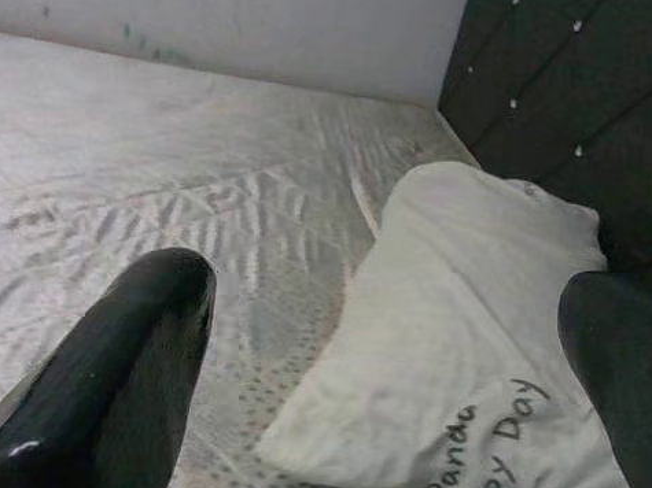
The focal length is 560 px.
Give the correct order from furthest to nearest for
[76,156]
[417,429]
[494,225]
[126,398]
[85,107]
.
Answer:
[85,107] → [76,156] → [494,225] → [417,429] → [126,398]

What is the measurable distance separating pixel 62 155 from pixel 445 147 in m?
0.813

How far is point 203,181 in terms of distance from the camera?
965 mm

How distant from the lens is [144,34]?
144.6cm

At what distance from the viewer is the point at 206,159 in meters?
1.039

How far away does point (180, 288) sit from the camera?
87 millimetres

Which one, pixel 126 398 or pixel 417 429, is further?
pixel 417 429

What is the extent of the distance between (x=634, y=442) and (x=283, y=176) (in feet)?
3.214

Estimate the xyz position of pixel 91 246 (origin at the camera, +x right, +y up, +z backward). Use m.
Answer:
(-0.307, -0.003, -0.751)

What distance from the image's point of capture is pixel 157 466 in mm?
79

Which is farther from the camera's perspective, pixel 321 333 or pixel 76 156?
pixel 76 156

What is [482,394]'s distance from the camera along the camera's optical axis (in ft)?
1.536

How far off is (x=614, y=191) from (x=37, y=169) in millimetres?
892

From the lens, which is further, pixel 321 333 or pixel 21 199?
pixel 21 199

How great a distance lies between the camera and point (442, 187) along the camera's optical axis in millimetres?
812

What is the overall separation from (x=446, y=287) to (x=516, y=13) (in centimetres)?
85.7

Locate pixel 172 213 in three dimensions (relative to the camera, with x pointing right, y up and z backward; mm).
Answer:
(-231, 46, -859)

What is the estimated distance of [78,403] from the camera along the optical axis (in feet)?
0.202

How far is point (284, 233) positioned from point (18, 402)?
2.661 feet

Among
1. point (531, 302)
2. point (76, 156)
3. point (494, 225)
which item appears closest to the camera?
point (531, 302)

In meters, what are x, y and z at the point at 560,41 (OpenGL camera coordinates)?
(0.431, 0.371, -1.005)

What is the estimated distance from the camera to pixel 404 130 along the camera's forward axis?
1368 mm

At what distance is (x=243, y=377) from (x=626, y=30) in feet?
2.504
